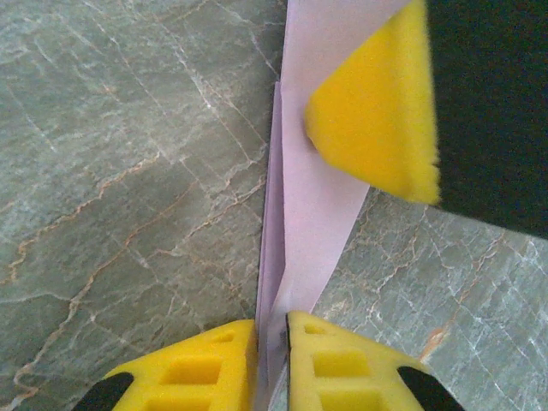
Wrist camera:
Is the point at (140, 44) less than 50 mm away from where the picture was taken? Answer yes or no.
No
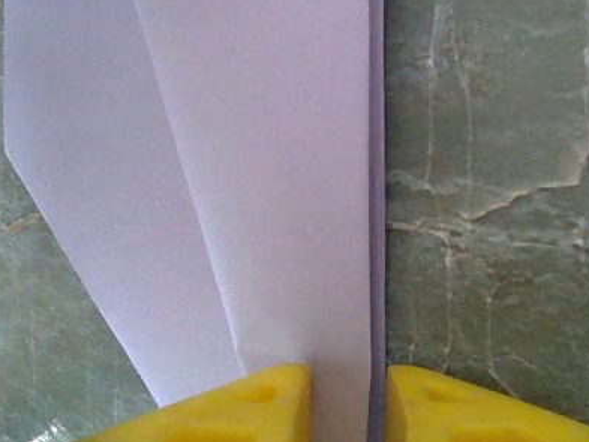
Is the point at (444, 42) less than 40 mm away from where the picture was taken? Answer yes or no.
No
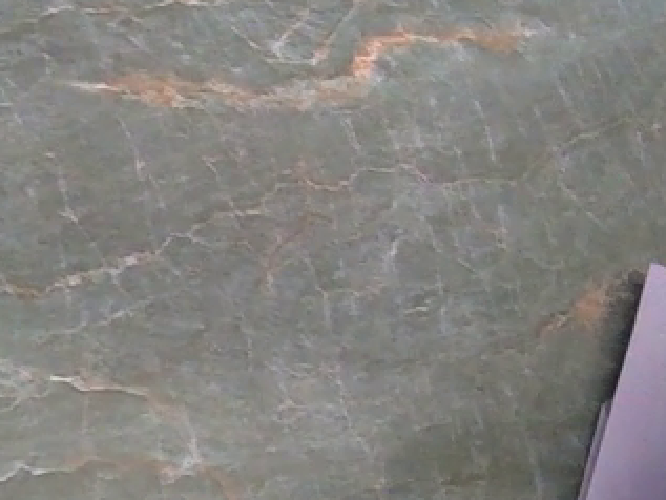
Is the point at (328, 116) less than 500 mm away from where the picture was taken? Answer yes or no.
Yes
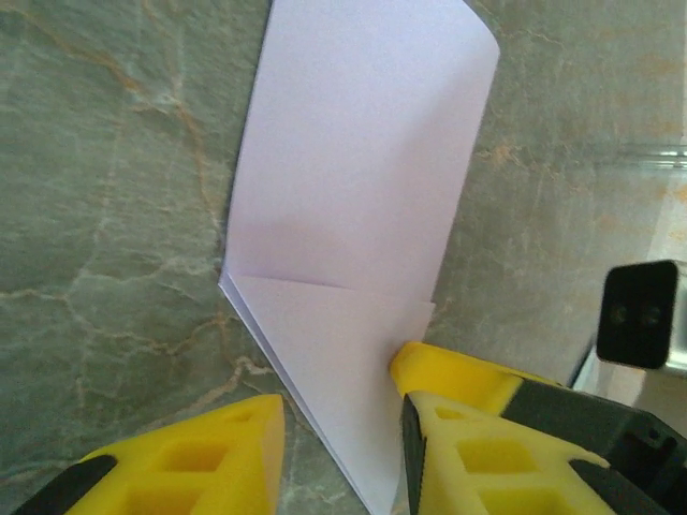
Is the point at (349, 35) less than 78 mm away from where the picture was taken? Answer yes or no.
No
